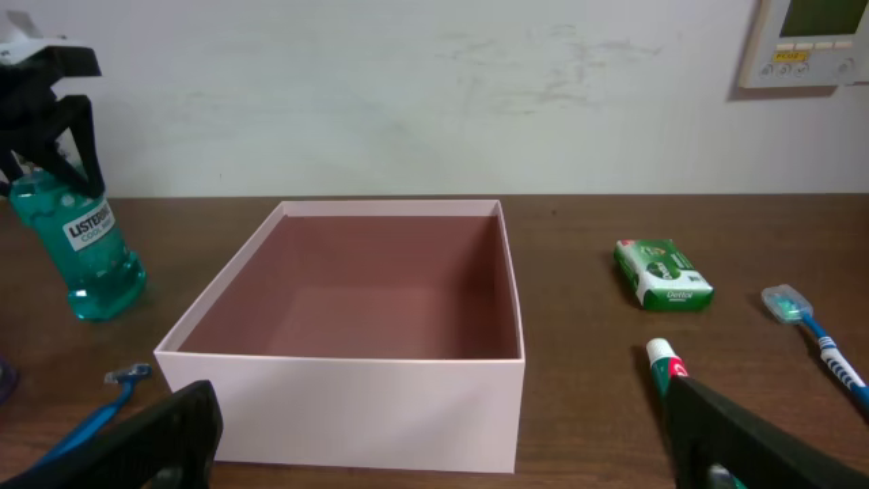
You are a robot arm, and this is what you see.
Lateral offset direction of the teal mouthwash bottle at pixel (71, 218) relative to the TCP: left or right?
Left
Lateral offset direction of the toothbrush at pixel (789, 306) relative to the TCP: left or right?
Right
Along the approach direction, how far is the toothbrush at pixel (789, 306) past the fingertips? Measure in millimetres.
241 mm
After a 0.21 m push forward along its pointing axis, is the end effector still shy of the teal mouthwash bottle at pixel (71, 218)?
Yes
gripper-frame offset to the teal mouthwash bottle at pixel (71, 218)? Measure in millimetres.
Left 302 mm, down 61 mm, forward 266 mm
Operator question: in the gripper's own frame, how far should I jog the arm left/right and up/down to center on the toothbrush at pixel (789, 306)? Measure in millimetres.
Right 300 mm, down 129 mm
